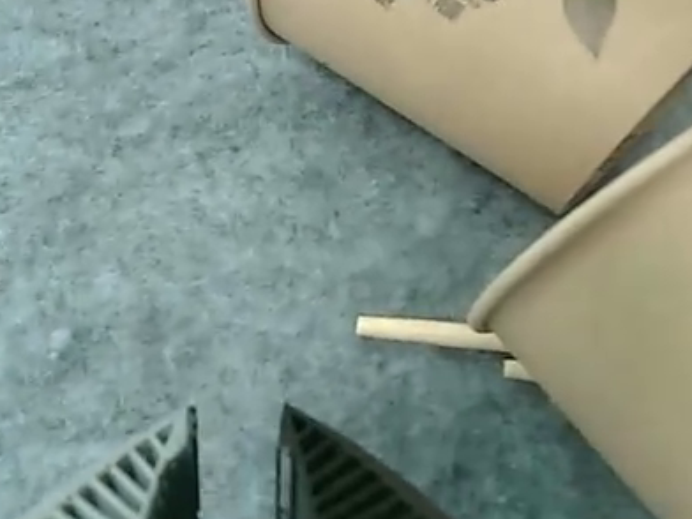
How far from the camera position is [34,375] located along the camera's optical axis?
6.06 inches

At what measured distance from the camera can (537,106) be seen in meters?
0.144

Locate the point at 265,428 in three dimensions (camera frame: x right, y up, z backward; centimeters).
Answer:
(-1.6, -3.3, -15.5)

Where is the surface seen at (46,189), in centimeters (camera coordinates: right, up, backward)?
(-6.5, 1.5, -16.8)

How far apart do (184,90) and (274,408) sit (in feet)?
0.246

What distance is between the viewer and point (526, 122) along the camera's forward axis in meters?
0.146

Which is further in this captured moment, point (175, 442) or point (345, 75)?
point (345, 75)

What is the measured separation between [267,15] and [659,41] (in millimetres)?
70

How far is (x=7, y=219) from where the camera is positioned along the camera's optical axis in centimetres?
16.4

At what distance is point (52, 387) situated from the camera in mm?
154

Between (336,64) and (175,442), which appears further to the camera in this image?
(336,64)

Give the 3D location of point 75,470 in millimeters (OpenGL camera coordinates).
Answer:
(-52, -40, -148)

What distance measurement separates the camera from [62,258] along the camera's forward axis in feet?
0.534

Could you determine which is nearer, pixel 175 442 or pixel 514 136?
pixel 175 442

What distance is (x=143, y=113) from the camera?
0.177 metres

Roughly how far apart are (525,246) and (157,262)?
76 millimetres

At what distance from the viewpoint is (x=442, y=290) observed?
0.168 meters

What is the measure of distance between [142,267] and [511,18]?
8.4 cm

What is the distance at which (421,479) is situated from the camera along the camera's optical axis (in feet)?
0.510

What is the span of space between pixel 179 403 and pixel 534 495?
70mm

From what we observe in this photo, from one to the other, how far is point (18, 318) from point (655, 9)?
0.129 metres
